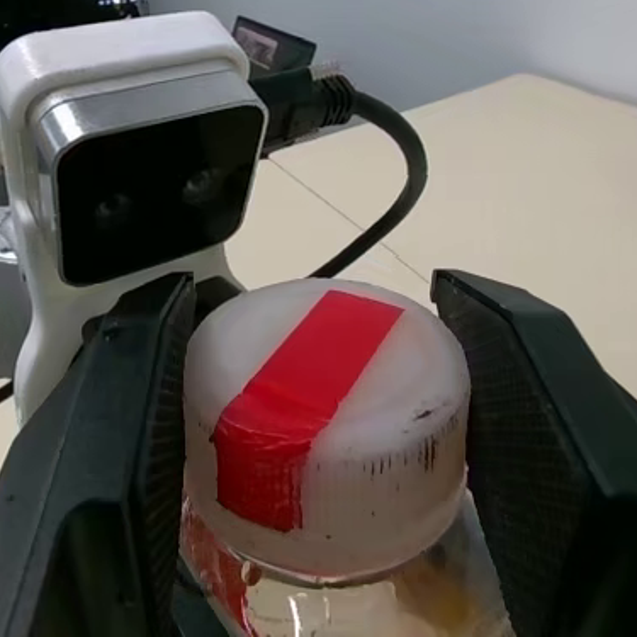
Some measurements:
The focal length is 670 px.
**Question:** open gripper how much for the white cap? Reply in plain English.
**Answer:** For the white cap, the width is 1.3 inches.

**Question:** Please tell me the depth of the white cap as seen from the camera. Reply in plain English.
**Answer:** Judging by eye, the white cap is 3.2 inches from the camera.

